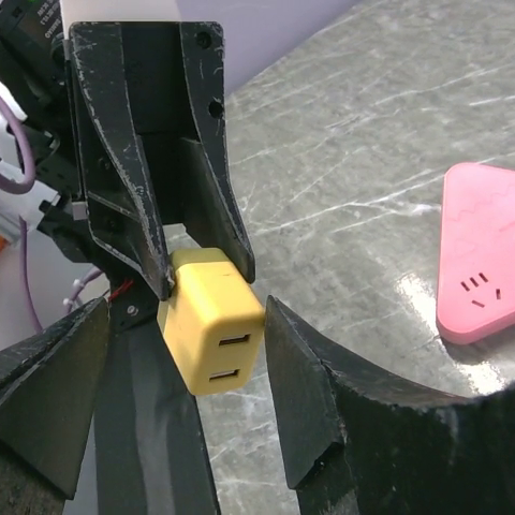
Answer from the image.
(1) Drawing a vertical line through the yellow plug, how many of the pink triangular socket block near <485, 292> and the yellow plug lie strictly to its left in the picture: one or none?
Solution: None.
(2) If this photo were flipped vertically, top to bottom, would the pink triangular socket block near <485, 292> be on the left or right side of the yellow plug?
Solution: Right.
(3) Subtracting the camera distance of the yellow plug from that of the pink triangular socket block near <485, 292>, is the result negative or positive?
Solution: Positive.
